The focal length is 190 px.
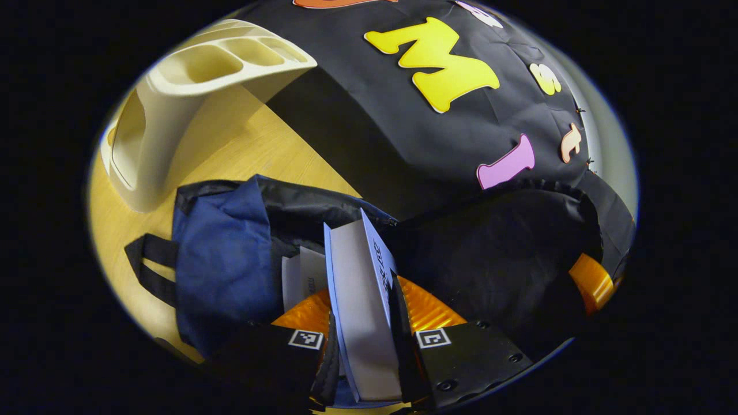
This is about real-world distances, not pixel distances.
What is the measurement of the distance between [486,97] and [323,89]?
461mm

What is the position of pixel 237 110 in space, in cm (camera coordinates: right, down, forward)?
(-26.5, -22.8, 24.3)

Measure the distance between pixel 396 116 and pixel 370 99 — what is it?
0.08m

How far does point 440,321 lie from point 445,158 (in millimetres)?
504

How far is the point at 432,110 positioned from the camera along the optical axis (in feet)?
1.30

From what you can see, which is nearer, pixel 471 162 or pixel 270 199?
pixel 270 199

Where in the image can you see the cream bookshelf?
(172, 109)

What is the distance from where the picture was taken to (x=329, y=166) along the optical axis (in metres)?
0.49

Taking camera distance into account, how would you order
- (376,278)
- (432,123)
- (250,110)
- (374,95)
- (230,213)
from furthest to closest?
(432,123), (374,95), (250,110), (230,213), (376,278)

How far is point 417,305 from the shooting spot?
4.00 inches

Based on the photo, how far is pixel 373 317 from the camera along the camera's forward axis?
0.09 metres

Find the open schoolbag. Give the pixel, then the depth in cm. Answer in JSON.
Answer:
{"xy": [225, 260], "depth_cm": 11.1}

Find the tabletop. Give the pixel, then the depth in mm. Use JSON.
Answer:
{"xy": [254, 149], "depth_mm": 259}

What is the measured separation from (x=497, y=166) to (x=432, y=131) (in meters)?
0.27

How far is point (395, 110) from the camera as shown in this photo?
0.39 m

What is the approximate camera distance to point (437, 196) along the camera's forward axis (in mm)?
562

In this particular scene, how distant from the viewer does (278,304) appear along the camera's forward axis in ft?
0.45

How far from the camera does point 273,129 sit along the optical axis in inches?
13.29

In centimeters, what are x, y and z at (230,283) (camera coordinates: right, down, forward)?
(-11.4, 6.8, 10.7)

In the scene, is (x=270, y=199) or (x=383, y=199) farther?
(x=383, y=199)
